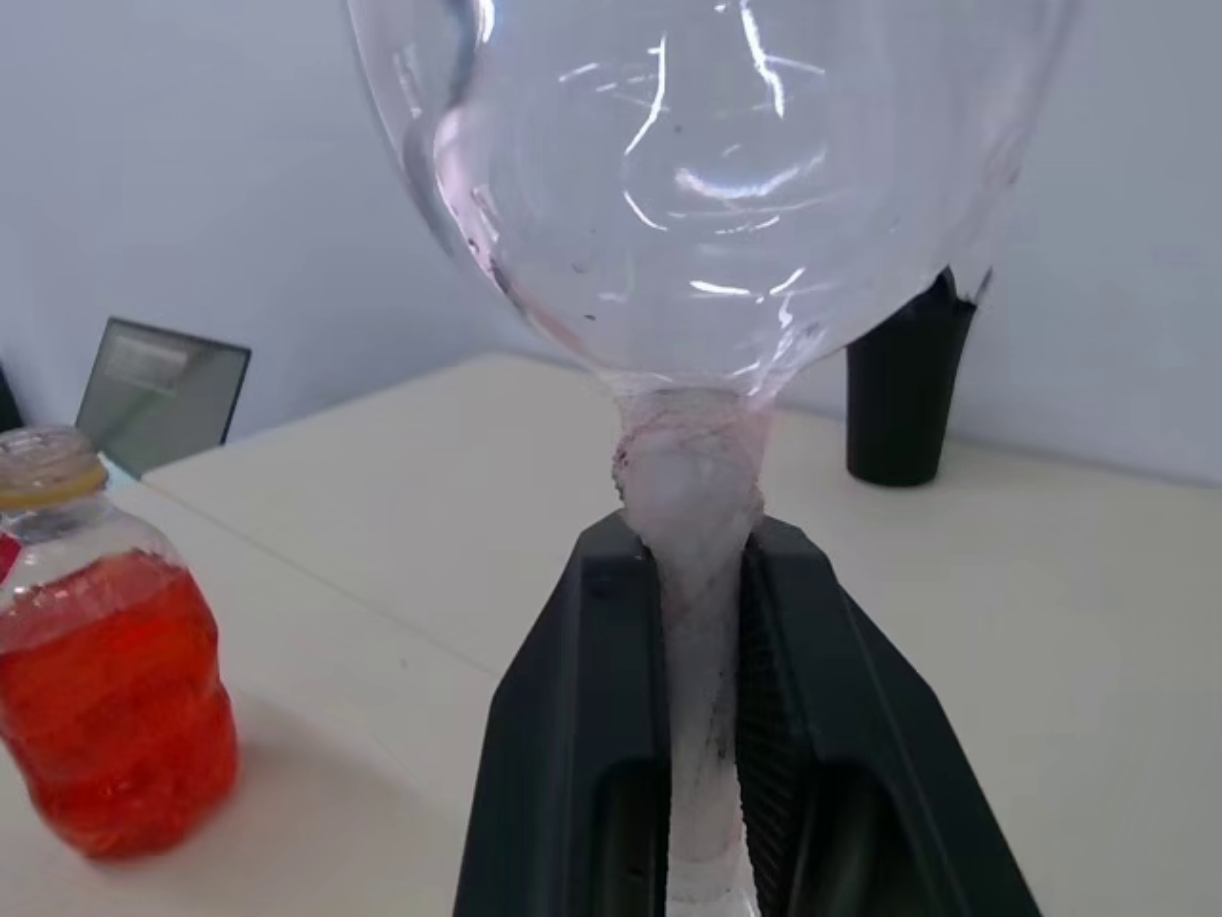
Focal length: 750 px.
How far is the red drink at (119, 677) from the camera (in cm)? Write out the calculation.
Actual size: about 13.0 cm
Endpoints: (119, 509), (119, 858)
Apparent size = 858 - 509 = 349 px
Depth = focal length * actual size / apparent size = 750 * 13.0 / 349 = 27.9 cm
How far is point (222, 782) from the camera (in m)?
0.297
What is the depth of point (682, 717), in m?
0.083
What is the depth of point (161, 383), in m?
0.908
